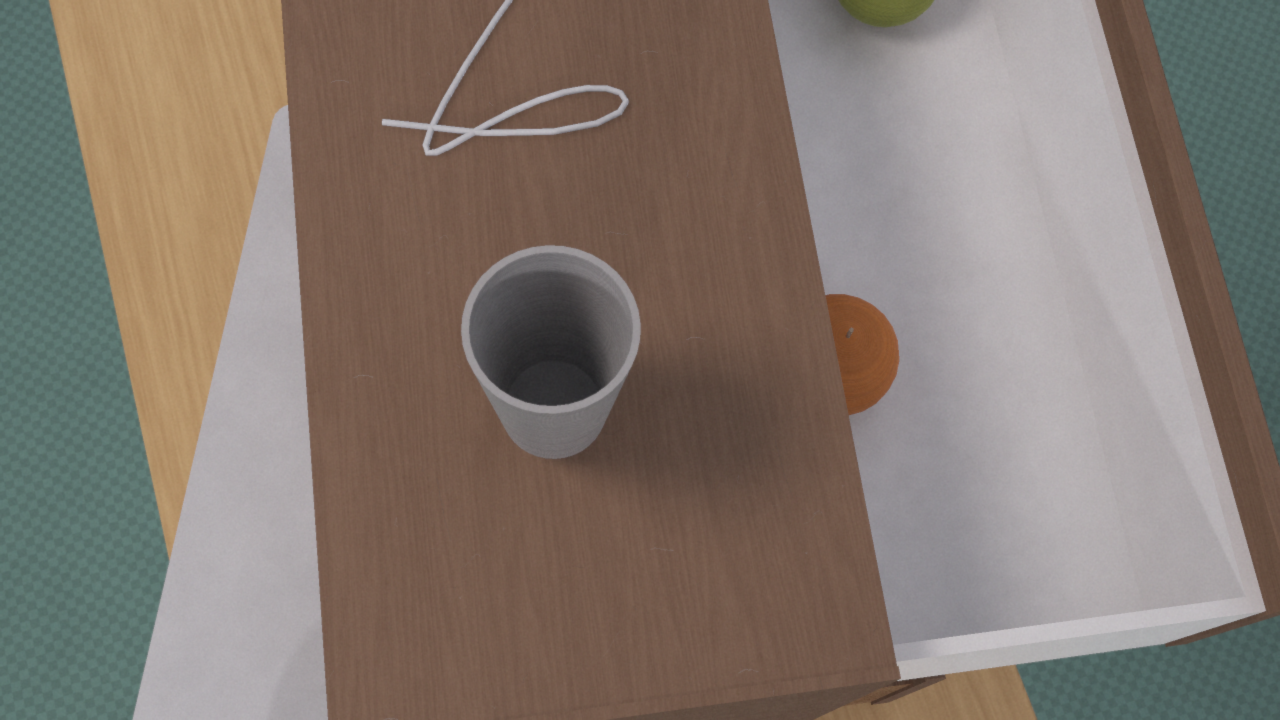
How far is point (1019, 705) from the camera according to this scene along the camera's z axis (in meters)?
0.938

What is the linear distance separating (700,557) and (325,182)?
0.259m

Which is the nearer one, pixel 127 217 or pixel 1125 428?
pixel 1125 428

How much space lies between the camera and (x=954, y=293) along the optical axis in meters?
0.851

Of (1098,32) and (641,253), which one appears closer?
(641,253)

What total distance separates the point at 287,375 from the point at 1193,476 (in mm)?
603

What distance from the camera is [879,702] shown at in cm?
91.1

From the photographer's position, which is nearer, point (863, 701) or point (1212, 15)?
point (863, 701)

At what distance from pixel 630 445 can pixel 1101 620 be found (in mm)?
243

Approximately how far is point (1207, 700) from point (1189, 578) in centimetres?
126.3

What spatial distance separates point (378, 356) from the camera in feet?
2.151

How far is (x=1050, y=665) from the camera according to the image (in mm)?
1860

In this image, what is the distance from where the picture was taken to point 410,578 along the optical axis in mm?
622

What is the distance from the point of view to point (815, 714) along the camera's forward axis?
2.587ft

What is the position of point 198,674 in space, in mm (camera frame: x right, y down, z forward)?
(-292, 208, 918)

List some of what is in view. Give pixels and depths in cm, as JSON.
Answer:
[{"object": "cup", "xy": [551, 345], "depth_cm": 63.9}]

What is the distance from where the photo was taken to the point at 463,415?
0.648 metres

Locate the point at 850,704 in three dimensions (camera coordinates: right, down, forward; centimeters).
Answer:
(14.0, 22.9, 92.2)
